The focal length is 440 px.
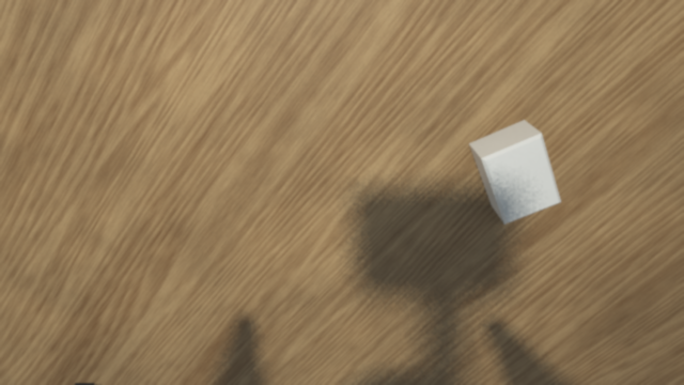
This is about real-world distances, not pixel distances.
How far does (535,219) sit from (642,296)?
80 millimetres

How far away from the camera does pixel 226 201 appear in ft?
0.66

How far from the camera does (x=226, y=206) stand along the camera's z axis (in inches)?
7.97

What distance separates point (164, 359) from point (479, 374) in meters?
0.18

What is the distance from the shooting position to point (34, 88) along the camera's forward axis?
0.582ft

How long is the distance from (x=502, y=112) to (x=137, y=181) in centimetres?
16.1

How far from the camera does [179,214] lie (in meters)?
0.20

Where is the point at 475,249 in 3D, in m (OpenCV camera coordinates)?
(0.065, 0.028, 0.215)

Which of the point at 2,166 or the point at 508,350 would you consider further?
the point at 508,350

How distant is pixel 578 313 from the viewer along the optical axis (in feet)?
0.77

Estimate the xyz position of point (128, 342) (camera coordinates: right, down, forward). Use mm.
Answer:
(-114, 80, 237)

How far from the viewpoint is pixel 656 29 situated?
0.564 feet

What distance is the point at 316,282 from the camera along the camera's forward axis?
0.22m

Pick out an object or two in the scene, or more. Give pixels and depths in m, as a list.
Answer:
- block (516,171): 0.176 m

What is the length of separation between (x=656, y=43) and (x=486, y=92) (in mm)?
67

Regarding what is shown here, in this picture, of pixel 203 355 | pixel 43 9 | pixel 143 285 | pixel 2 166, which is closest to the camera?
pixel 43 9

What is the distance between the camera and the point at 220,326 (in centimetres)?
23.4

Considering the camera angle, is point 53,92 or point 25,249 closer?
point 53,92
